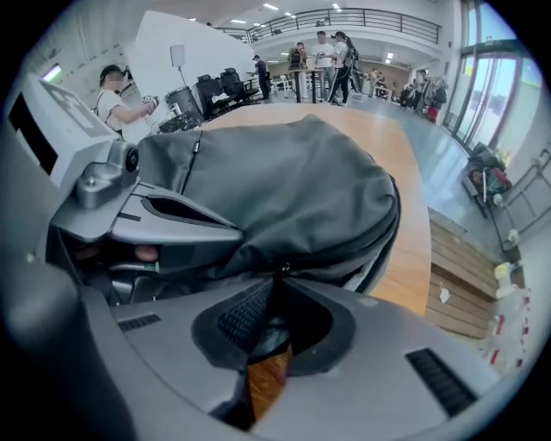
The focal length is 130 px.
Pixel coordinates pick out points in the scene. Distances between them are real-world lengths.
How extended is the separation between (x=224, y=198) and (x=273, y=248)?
91 mm

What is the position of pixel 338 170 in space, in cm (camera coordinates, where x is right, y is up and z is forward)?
(6.3, 4.8, 12.5)

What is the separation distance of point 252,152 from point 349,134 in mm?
292

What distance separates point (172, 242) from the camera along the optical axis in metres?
0.062

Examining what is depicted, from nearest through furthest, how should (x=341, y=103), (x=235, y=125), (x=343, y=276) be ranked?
(x=343, y=276), (x=235, y=125), (x=341, y=103)

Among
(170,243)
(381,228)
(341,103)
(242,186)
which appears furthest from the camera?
(341,103)

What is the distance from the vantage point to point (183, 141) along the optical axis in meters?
0.186

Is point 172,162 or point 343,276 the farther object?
point 172,162

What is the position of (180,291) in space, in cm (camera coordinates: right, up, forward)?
(-10.6, -8.2, 10.8)

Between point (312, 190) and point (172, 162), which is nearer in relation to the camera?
point (312, 190)

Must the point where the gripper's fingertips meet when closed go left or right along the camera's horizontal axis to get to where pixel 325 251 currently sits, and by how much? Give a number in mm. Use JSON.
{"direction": "right", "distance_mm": 40}

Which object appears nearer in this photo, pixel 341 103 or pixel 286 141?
pixel 286 141

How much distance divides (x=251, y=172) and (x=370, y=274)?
17.9 cm

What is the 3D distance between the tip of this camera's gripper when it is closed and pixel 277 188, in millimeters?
91

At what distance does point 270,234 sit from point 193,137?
24.0 centimetres

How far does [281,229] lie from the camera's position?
10.6 cm

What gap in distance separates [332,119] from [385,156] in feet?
0.890

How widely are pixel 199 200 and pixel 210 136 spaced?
0.140m

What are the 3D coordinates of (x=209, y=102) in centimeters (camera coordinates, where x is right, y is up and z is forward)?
(-158.8, 261.8, 220.1)

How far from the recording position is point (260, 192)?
0.143 meters

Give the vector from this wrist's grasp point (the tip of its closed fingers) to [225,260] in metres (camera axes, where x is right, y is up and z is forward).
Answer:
(-0.041, 0.012, 0.003)

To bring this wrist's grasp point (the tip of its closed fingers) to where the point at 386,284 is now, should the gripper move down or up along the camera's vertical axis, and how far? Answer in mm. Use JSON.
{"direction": "down", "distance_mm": 25}

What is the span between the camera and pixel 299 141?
0.178m

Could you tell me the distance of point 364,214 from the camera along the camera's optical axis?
0.090 m

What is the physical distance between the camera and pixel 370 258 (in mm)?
93

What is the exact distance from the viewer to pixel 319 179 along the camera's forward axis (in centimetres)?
12.8

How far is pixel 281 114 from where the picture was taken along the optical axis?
0.481 meters
